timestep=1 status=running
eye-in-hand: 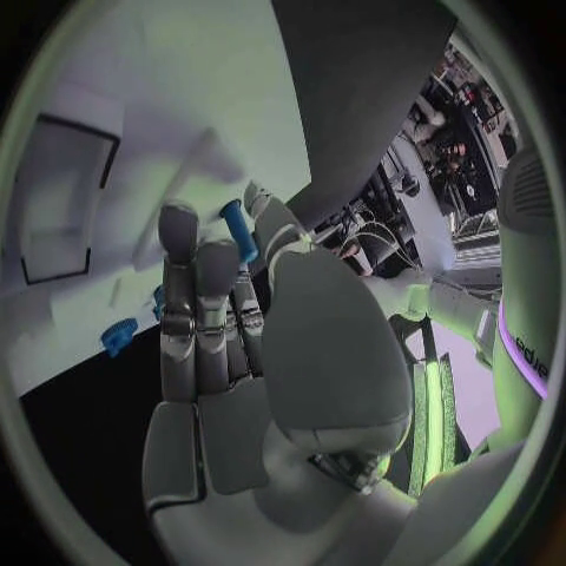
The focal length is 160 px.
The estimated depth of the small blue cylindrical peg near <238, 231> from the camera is 12.5 centimetres.
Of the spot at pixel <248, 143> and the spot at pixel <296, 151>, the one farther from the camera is the spot at pixel <296, 151>.
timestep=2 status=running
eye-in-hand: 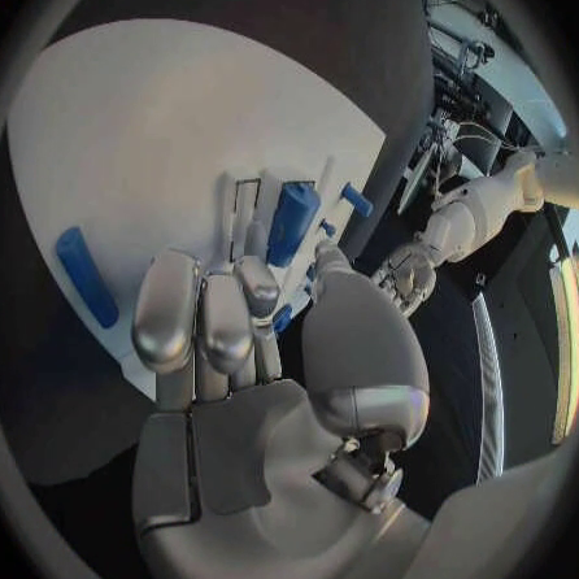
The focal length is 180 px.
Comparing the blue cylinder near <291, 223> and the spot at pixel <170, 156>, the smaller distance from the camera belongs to the spot at pixel <170, 156>.
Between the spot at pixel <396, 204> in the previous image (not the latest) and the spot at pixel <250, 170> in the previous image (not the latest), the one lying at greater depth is the spot at pixel <396, 204> in the previous image (not the latest).
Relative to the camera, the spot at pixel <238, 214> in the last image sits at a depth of 11.2 centimetres.
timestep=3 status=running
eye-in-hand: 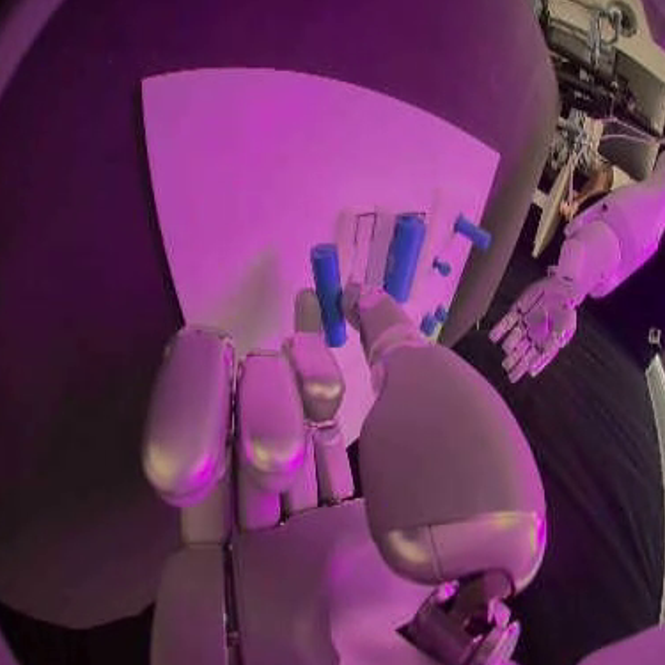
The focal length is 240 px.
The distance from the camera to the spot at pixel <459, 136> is 19.2 centimetres.
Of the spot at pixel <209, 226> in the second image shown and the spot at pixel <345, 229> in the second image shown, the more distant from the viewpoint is the spot at pixel <345, 229> in the second image shown.
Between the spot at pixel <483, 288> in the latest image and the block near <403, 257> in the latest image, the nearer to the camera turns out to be the block near <403, 257> in the latest image.
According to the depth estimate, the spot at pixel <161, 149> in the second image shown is 6.0 centimetres from the camera.
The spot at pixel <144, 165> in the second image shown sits 5.8 centimetres from the camera.
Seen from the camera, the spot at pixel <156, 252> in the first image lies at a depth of 11.0 centimetres.
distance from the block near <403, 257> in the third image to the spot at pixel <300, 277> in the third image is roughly 8.2 centimetres
